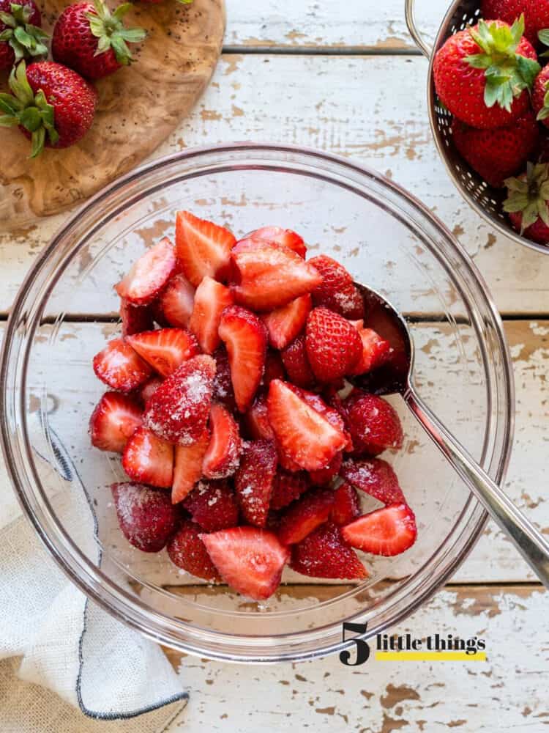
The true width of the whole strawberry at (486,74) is 3.8 centimetres.
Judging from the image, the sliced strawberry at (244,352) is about 4.1 centimetres long.
